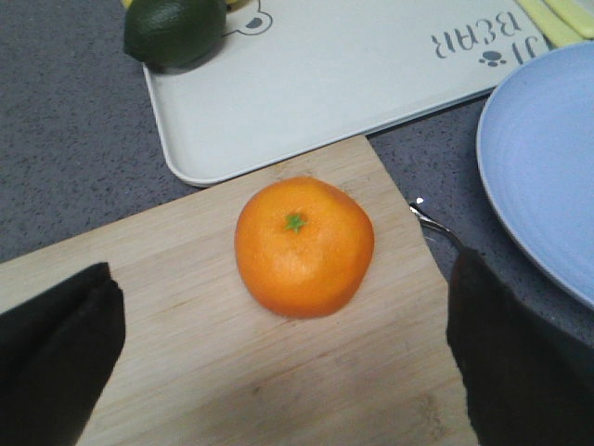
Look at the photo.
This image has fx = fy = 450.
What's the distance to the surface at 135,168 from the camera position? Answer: 34.1 cm.
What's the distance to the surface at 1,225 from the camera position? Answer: 32.4 cm.
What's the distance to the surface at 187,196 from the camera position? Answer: 30.3 cm.
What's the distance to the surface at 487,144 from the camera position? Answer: 30.1 cm.
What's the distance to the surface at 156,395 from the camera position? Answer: 23.8 cm.
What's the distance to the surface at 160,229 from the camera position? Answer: 29.1 cm.
